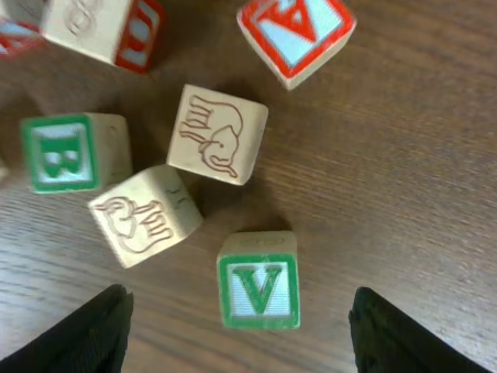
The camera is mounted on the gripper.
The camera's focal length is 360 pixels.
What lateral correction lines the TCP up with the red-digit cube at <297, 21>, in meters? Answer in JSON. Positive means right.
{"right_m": 0.020}
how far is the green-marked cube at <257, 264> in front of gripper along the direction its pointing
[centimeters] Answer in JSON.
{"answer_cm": 3.6}
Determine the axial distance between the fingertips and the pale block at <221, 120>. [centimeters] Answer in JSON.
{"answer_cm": 5.4}
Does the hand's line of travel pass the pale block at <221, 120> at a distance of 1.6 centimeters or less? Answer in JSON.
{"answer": false}
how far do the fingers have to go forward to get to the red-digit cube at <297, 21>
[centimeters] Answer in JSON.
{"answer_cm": 6.0}
